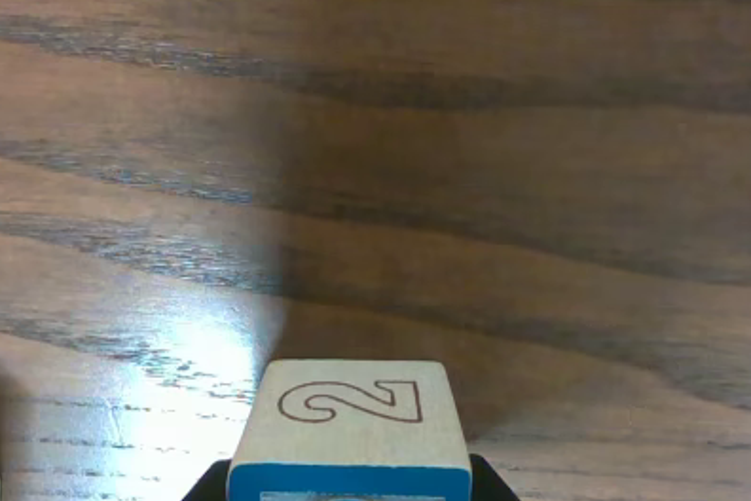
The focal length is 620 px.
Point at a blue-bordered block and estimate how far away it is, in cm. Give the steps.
Location: (349, 471)
Opposite edges: (228, 492), (469, 492)
Apparent size = 469 - 228 = 241 px
Physical size ~ 2.9 cm
Distance from the camera = focal length * physical size / apparent size = 620 * 2.9 / 241 = 7.5 cm
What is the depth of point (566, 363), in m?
0.101
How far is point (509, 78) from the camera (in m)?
0.089
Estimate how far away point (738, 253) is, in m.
0.094
